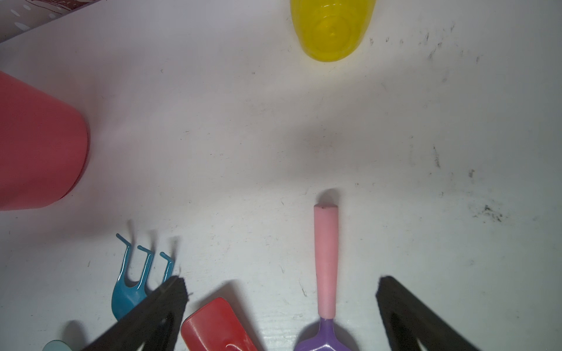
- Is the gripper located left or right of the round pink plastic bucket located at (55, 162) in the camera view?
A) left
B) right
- B
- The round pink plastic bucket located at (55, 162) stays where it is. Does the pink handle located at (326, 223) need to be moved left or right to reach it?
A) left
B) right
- A
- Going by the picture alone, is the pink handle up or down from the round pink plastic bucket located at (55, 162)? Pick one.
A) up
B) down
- B
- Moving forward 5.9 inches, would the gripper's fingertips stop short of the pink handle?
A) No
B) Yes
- A
